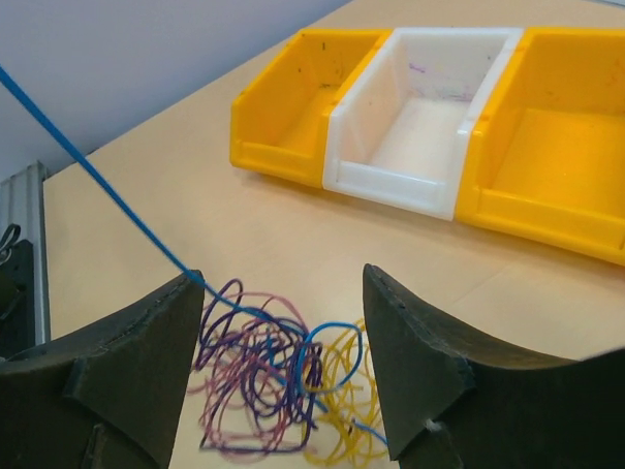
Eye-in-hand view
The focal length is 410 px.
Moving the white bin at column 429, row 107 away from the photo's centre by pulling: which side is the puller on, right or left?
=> right
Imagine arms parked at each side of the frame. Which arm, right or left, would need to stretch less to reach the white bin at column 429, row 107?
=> right
